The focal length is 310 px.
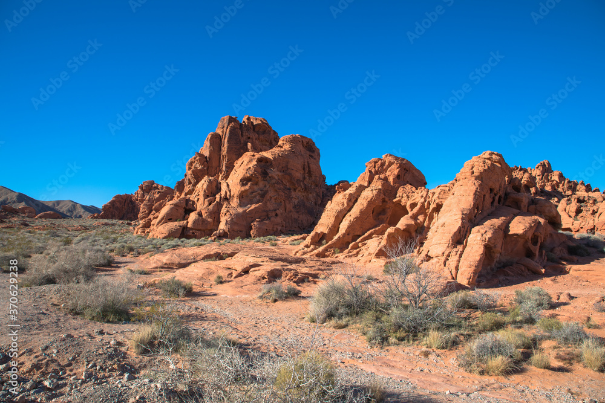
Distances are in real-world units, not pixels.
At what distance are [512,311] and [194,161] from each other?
119ft

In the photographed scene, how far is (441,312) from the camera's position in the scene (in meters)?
7.58

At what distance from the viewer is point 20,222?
39.3 meters

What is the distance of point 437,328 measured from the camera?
7305 millimetres

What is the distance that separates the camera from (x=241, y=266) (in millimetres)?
14945

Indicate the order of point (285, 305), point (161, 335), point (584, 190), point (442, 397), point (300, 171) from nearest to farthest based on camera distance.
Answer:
1. point (442, 397)
2. point (161, 335)
3. point (285, 305)
4. point (300, 171)
5. point (584, 190)

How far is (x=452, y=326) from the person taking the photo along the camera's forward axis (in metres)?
7.44

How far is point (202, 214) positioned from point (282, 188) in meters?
8.71

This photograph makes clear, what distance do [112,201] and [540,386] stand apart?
219 feet

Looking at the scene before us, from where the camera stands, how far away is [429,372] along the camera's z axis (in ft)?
18.7

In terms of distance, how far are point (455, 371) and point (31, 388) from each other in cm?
664

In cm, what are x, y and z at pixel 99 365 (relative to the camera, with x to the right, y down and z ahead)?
(-314, 255, 476)

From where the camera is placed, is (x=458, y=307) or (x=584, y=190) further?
(x=584, y=190)

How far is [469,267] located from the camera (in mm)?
11297

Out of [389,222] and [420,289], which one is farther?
[389,222]

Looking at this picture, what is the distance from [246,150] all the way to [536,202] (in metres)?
29.3

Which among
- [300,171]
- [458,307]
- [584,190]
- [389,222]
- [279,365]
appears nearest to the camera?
[279,365]

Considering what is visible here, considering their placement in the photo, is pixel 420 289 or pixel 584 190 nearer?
pixel 420 289

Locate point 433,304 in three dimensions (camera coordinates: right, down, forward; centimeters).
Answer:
(351, 278, 824)

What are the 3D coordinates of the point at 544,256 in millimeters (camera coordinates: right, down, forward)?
(10535, 2394, 13359)

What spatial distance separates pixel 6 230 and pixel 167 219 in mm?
15999

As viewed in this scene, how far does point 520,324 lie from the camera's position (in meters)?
7.45

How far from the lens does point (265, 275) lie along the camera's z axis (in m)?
13.8
